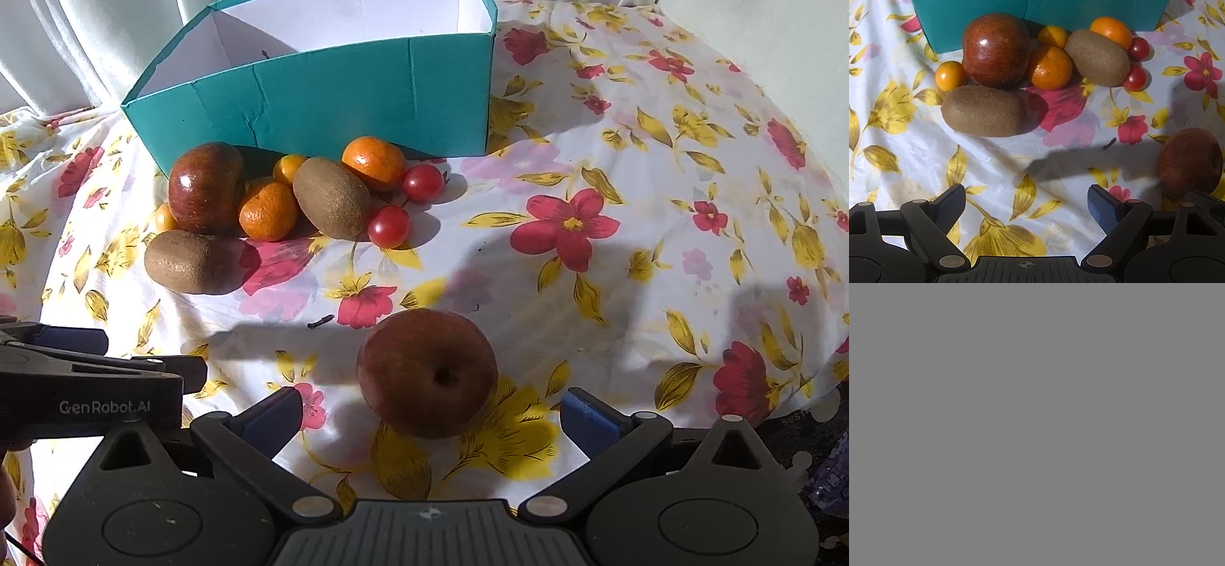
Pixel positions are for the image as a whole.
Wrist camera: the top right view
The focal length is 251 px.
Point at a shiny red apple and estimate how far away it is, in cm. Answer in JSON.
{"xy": [995, 51], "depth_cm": 19.4}
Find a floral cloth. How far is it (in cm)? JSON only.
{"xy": [858, 115], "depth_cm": 23.4}
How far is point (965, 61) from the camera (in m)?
0.208
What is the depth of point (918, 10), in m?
0.200
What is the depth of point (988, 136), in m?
0.217
